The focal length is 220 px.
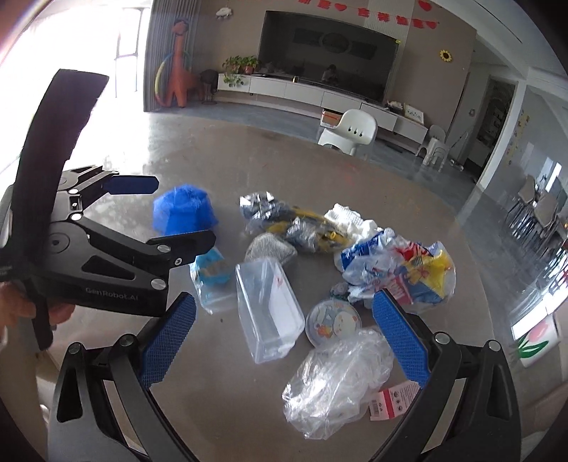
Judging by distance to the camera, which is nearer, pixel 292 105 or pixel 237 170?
pixel 237 170

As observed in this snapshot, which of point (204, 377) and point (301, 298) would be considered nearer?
point (204, 377)

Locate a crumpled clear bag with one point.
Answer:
(337, 377)

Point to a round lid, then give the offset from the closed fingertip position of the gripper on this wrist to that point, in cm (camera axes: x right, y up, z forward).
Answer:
(334, 322), offset (4.6, -4.4, 5.7)

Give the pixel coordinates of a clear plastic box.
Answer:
[268,313]

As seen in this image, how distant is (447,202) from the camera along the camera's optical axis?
5.064ft

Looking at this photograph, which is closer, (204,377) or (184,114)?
(204,377)

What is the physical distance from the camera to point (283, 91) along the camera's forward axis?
7.197 ft

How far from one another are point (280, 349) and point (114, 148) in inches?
22.59

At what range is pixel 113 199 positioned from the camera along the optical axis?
0.865 ft

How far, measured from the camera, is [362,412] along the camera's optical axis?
13.4 cm

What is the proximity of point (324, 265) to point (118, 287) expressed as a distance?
218 millimetres

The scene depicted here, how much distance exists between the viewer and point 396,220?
357 mm

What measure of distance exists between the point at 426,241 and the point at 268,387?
34.6 centimetres

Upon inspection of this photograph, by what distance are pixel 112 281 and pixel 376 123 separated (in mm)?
1532

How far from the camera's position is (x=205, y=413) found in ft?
0.39

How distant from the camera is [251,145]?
47.3 centimetres

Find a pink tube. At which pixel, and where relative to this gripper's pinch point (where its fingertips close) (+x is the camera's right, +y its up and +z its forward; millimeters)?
(391, 405), offset (99, -124, 8)

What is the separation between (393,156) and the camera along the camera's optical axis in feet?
6.72

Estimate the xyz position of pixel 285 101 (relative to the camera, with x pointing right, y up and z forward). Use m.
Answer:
(0.022, 1.651, 2.358)

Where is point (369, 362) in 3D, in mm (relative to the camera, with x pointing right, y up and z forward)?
(58, -86, 121)
